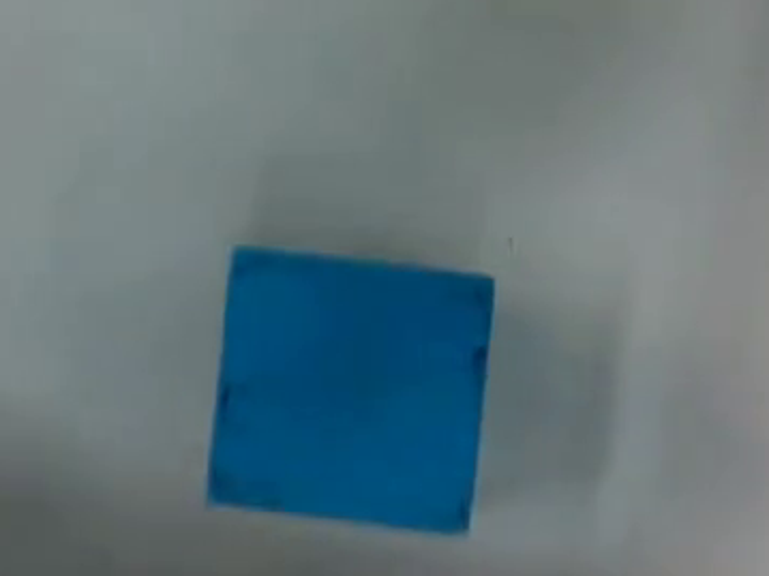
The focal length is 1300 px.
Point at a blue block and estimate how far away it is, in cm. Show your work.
Location: (352, 388)
Edge pixels: (218, 375), (482, 406)
Apparent size = √((482 - 218)² + (406 - 375)²) = 266 px
Actual size ≈ 5.1 cm
Depth = focal length × actual size / apparent size = 1300 × 5.1 / 266 = 24.9 cm
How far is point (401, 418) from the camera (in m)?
0.249
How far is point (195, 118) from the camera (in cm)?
31.9
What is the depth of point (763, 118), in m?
0.311
